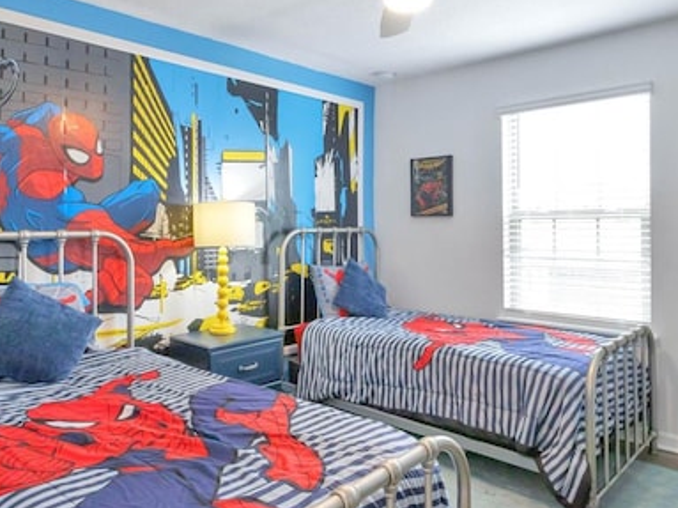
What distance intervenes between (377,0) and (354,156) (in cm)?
176

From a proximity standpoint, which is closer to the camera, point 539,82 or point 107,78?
point 107,78

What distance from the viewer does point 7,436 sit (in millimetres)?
1679

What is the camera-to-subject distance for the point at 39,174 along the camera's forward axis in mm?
2712

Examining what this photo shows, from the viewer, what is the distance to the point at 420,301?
4.45 metres

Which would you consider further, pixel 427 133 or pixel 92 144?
pixel 427 133

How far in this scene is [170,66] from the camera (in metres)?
3.21

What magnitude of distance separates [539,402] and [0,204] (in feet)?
8.96

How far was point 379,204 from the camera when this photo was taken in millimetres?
4686

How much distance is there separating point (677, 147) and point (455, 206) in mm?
1527

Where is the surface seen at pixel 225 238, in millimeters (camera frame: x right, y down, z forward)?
(-673, -102, 3212)

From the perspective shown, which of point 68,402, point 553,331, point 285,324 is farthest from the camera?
point 285,324

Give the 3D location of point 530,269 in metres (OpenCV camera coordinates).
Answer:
(1.36, 0.10, 3.85)

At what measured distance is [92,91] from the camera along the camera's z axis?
2884 mm

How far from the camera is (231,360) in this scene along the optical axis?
10.1ft

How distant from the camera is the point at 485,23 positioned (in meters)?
3.13

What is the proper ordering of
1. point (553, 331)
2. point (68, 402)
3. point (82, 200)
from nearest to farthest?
point (68, 402) → point (82, 200) → point (553, 331)

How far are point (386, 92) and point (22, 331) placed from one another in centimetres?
336

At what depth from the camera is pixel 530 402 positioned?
2.61 m

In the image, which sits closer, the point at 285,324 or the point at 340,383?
the point at 340,383

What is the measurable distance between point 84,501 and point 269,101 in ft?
9.81

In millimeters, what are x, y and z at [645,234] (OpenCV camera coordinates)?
(1886, -128, 3323)

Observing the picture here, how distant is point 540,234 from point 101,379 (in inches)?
114
